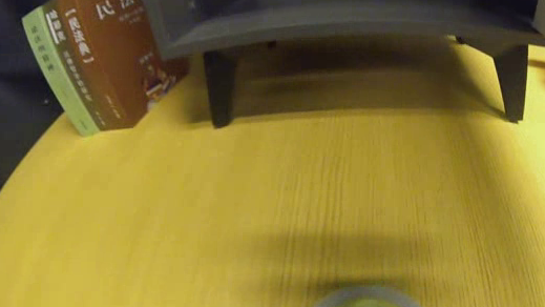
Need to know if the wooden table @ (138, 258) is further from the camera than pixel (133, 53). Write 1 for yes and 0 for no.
0

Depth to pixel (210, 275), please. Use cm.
24.3cm

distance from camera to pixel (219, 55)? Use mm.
367mm

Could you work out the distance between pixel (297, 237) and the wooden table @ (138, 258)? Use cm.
14.7cm

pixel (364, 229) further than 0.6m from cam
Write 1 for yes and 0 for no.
0

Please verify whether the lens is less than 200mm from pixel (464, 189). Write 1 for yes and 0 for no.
0

